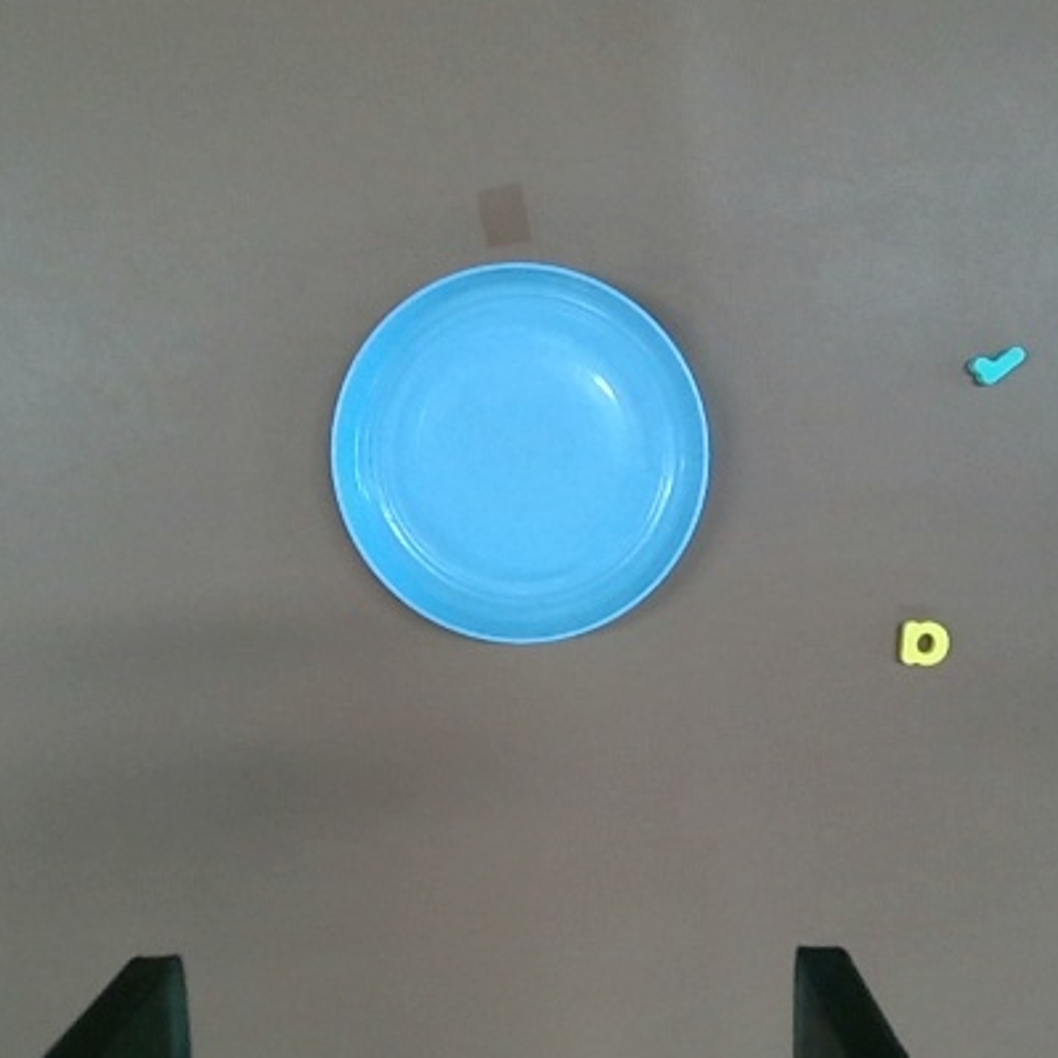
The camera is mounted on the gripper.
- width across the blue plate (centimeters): 20
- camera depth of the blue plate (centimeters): 55
